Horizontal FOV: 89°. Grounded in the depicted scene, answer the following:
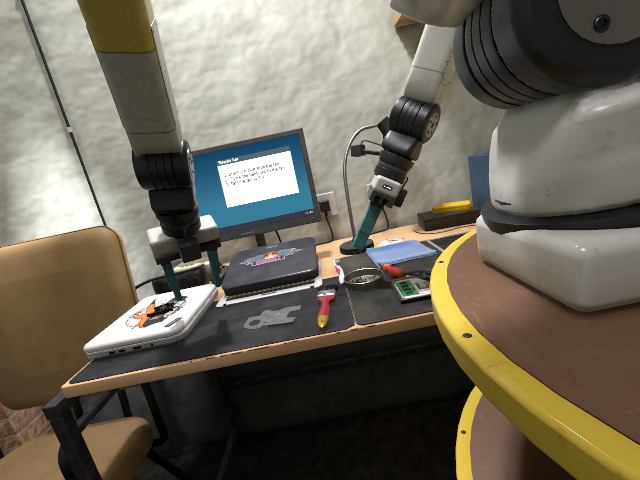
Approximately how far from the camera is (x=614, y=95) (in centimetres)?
20.3

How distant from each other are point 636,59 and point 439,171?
0.97m

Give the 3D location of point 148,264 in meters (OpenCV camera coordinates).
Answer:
(-0.631, 0.090, 1.187)

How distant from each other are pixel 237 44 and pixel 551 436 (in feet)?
3.92

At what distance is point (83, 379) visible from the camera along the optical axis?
0.56 metres

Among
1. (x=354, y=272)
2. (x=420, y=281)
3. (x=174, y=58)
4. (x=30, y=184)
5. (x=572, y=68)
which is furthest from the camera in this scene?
(x=30, y=184)

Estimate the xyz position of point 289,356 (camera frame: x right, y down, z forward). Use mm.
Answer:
(-121, 463, 1283)

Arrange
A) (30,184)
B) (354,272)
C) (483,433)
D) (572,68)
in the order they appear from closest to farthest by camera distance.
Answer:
(572,68), (483,433), (354,272), (30,184)

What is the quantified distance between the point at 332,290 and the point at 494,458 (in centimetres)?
39.1

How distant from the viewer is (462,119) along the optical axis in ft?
3.60

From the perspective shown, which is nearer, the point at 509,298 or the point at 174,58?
the point at 509,298

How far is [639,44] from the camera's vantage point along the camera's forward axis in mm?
196

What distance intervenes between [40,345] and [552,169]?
1.21 metres

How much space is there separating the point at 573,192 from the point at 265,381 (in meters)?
1.25

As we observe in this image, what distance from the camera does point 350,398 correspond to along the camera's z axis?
1.33 metres

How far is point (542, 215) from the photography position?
0.24m

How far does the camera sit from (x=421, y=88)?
0.56 meters

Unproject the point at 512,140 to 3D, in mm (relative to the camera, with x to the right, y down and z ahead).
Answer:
(165, -85, 276)

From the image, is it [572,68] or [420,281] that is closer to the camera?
[572,68]

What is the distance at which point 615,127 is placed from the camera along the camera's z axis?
199 mm

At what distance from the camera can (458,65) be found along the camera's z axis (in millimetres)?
294

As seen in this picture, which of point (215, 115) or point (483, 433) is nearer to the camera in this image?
point (483, 433)

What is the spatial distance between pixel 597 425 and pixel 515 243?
0.15 meters
